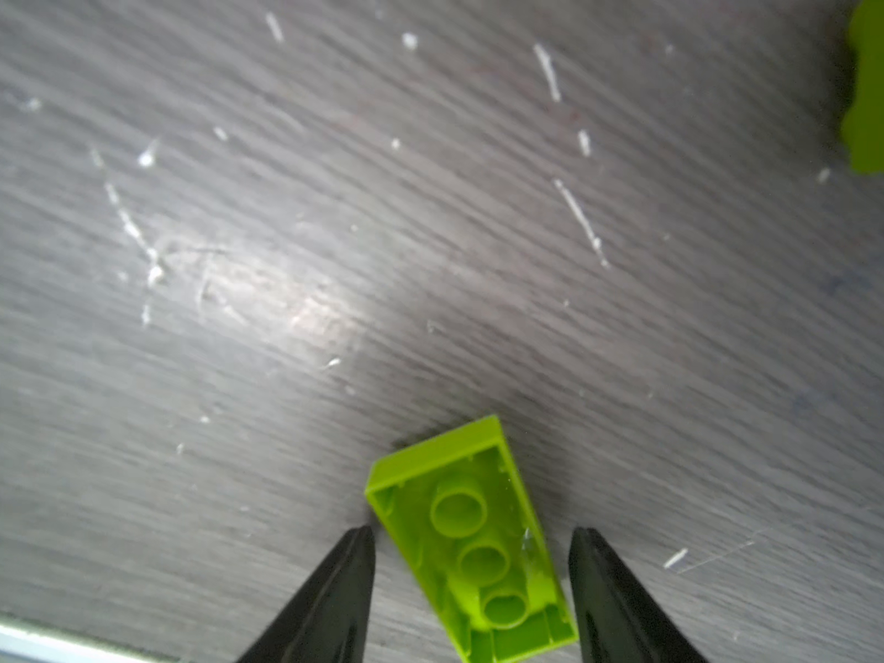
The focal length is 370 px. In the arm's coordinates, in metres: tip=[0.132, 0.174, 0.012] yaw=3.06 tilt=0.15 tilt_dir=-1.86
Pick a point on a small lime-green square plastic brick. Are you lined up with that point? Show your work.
Small lime-green square plastic brick: at (445, 491)
Spot straight below the gripper: (482, 546)
Offset right in the image ≈ -0.009 m
Offset up in the image ≈ 0.021 m
Image right, in the arm's axes = (cos(yaw), sin(yaw)) = (cos(3.06), sin(3.06)) = (-0.997, 0.082)
Image up, in the arm's axes = (-sin(yaw), cos(yaw)) = (-0.082, -0.997)
Move = offset right × image right + offset up × image up = -0.009 × (-0.997, 0.082) + 0.021 × (-0.082, -0.997) = (0.007, -0.022) m
Target = tip + move = (0.132, 0.174) + (0.007, -0.022) = (0.139, 0.152) m
Length of the move = √(0.007² + (-0.022)²) = 0.023 m
Lined up (within 0.02 m)? 0.023 ≥ 0.02, so no
